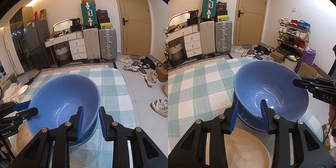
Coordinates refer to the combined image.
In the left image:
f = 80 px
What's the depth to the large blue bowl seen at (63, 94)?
23.9 centimetres.
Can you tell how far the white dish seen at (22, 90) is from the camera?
67.8 centimetres.
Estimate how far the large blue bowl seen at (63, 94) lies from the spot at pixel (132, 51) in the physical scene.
255.3 centimetres.
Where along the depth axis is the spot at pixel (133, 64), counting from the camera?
143.9 centimetres.
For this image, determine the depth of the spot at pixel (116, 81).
46.1 centimetres.
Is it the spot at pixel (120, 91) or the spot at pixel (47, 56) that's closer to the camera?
The spot at pixel (120, 91).
